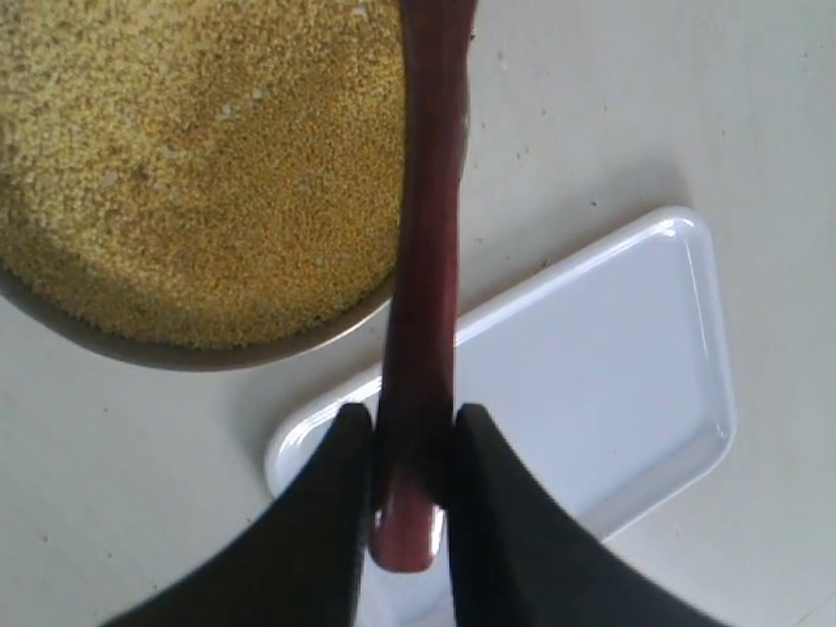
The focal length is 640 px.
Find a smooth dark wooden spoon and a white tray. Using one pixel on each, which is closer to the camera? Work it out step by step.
Smooth dark wooden spoon: pixel (413, 430), depth ~ 10.7 cm
White tray: pixel (596, 362), depth ~ 36.5 cm
Comparison: 10.7 < 36.5
Answer: smooth dark wooden spoon
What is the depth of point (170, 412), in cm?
28.0
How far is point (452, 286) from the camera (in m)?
0.11
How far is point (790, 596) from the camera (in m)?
0.54
